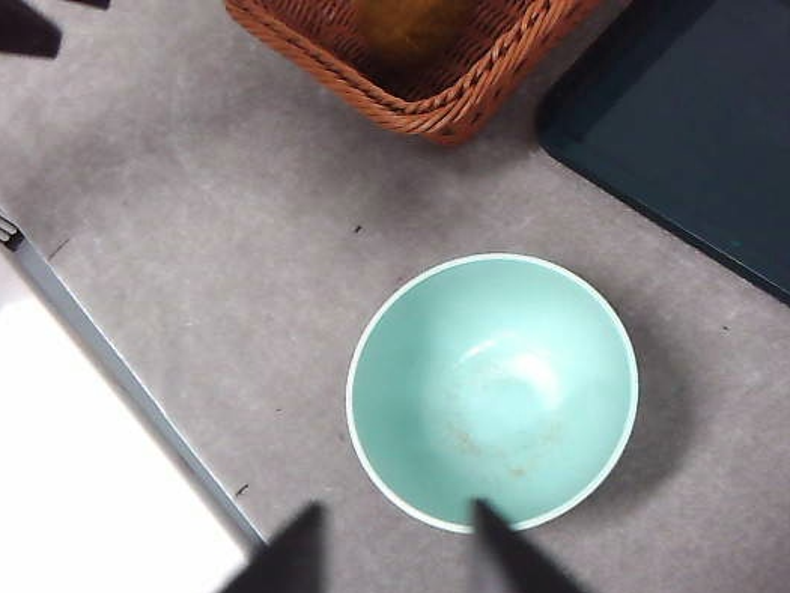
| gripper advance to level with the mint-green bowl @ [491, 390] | 198 millimetres |
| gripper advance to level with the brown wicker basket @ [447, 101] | 239 millimetres |
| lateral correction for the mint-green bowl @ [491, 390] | Right |
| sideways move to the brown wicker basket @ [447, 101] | Right 25 millimetres |
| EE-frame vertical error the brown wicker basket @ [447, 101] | Up 69 millimetres |
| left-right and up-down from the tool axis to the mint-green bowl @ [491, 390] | Right 47 millimetres / down 62 millimetres |
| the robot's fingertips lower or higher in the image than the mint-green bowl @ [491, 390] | Lower |
